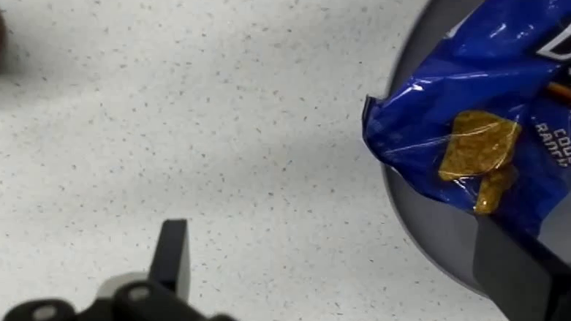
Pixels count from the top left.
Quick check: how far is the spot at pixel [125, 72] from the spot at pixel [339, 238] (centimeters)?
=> ~17.2 cm
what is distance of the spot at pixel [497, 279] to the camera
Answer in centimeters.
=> ~15.2 cm
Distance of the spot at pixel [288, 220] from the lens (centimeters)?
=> ~35.2 cm
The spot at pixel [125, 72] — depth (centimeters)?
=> ~31.1 cm
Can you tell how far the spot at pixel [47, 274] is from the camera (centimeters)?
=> ~38.6 cm
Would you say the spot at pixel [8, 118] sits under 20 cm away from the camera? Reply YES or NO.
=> NO
